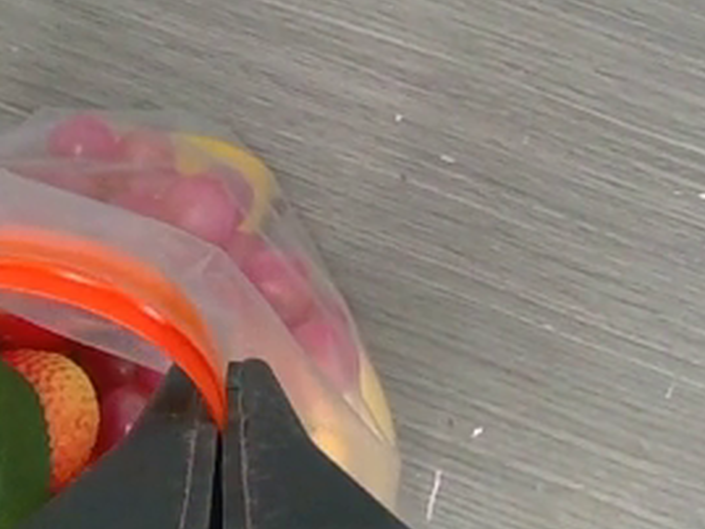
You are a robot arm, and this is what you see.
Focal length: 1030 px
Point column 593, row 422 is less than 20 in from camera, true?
Yep.
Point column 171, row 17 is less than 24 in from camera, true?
Yep.
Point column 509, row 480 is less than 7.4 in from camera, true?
Nope.
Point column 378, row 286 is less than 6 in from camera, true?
Nope.
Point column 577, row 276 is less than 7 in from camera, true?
Nope.
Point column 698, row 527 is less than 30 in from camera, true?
Yep.
